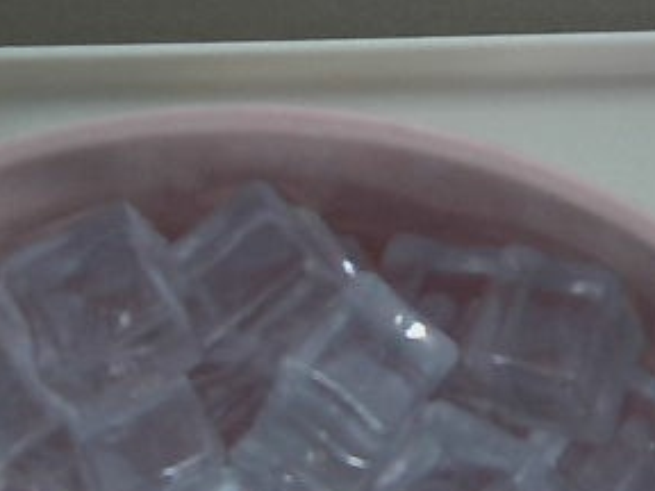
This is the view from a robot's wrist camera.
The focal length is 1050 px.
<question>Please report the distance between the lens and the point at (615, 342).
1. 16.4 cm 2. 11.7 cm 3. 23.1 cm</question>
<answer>1.</answer>
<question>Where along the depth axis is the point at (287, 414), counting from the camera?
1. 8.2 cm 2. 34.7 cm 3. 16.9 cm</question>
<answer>3.</answer>
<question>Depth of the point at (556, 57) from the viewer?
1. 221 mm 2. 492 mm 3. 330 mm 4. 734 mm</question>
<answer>1.</answer>
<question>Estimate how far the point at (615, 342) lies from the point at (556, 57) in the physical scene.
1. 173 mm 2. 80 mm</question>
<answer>2.</answer>
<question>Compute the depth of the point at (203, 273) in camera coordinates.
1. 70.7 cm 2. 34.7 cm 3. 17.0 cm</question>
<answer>3.</answer>
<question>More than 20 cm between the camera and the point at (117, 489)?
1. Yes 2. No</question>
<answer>2.</answer>
